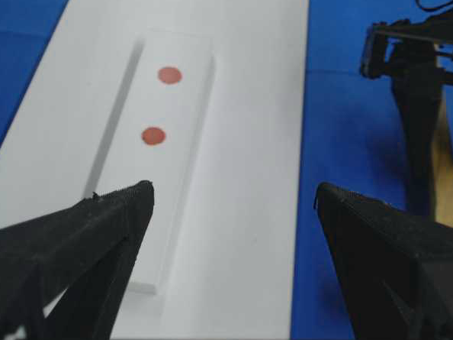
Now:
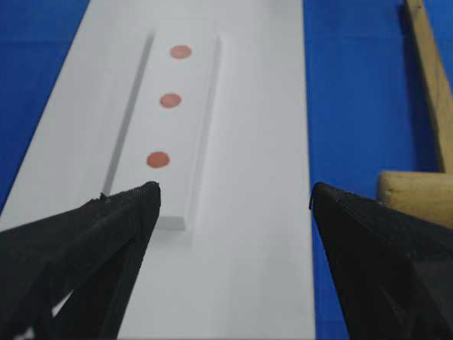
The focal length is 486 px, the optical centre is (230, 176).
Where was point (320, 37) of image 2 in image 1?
[322, 69]
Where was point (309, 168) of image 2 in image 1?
[296, 230]
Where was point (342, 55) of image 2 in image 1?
[343, 94]
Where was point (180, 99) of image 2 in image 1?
[165, 136]
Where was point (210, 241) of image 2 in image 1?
[184, 309]
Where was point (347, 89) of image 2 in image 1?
[345, 137]
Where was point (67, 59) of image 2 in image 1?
[42, 62]
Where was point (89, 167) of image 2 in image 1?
[57, 204]
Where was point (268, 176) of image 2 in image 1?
[251, 236]
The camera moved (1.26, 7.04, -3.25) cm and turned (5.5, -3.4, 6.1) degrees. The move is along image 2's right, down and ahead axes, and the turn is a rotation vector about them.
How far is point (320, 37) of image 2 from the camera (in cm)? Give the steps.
In image 1: (322, 69)
Lens distortion: small
Corrected for the turn = (322, 69) rotated by (-5.5, 3.4, -6.1) degrees = (341, 105)
Shift in y = 105 - 37 = 68 px
Pixels from centre = 105 - 176 = -71 px
Depth = (focal length * move down - pixels from centre * move ahead) / shift = (486 * 7.04 - (-71) * (-3.25)) / 68 = (3421.44 - 230.75) / 68 = 3190.69 / 68 = 46.9 cm
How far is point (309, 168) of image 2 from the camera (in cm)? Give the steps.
In image 1: (296, 230)
Lens distortion: small
Corrected for the turn = (296, 230) rotated by (-5.5, 3.4, -6.1) degrees = (335, 269)
Shift in y = 269 - 168 = 101 px
Pixels from centre = 269 - 176 = 93 px
Depth = (focal length * move down - pixels from centre * move ahead) / shift = (486 * 7.04 - 93 * (-3.25)) / 101 = (3421.44 - (-302.25)) / 101 = 3723.69 / 101 = 36.9 cm
